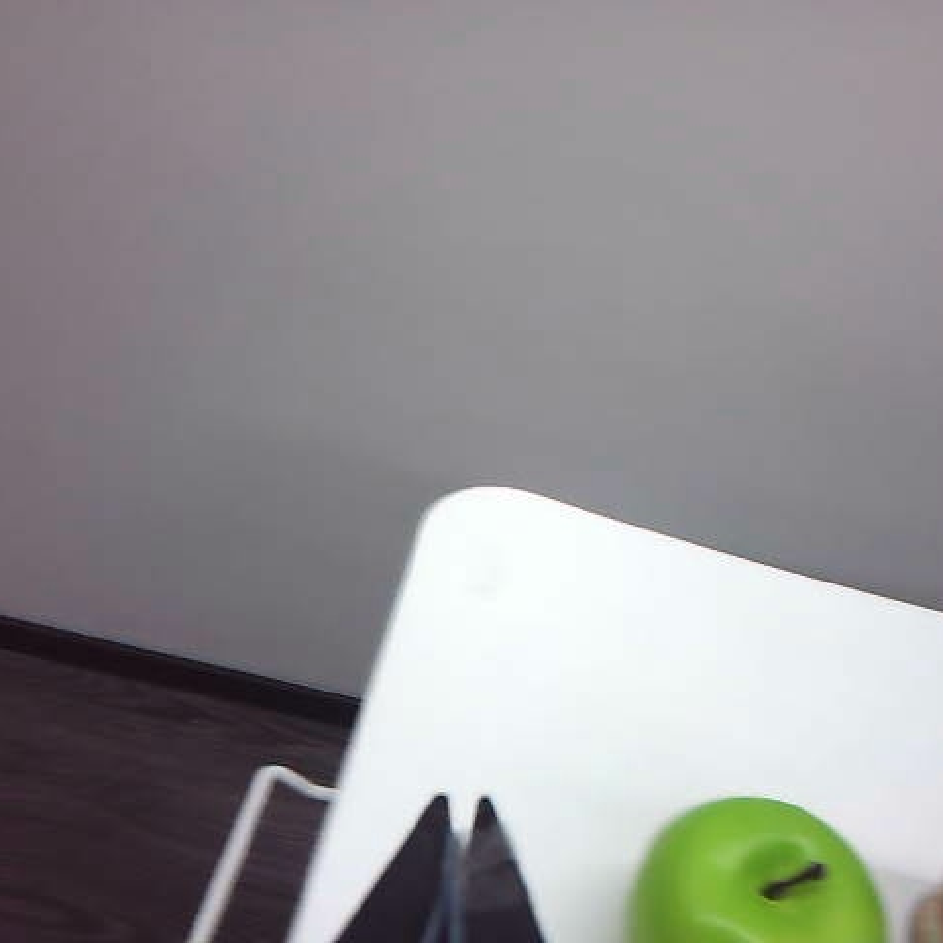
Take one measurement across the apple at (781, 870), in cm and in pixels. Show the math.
True size ≈ 7.0 cm
Opposite edges: (641, 870), (865, 870)
Apparent size = 865 − 641 = 224 px
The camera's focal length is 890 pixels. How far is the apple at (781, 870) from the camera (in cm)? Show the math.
Depth = focal length × true size / apparent size = 890 × 7.0 / 224 = 27.8 cm
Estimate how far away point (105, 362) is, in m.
0.855
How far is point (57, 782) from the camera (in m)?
1.021
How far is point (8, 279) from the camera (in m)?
0.810
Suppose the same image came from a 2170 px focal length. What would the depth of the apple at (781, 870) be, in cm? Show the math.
Depth = focal length × true size / apparent size = 2170 × 7.0 / 224 = 67.8 cm
